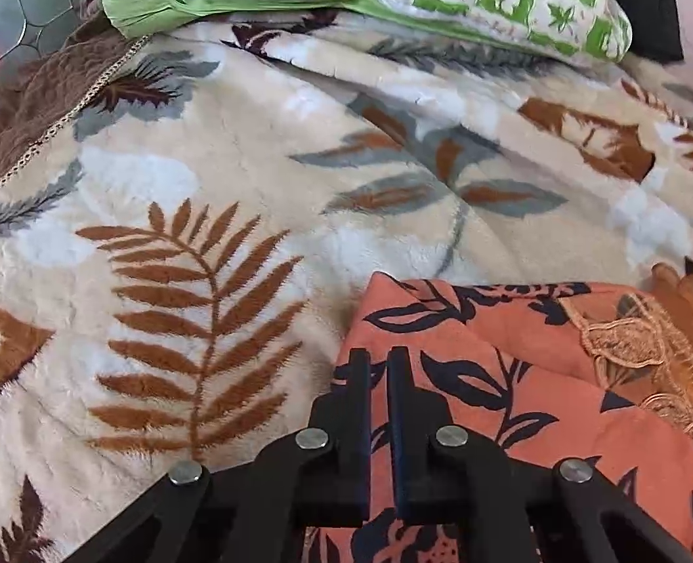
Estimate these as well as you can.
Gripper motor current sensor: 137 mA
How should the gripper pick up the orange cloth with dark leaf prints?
Pinch a fold gently, then lift slowly.
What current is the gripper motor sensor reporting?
137 mA
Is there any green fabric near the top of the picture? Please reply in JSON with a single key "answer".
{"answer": "yes"}
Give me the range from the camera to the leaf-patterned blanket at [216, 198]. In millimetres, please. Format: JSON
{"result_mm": 229}
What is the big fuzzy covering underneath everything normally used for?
It is normally used to keep someone warm in bed.
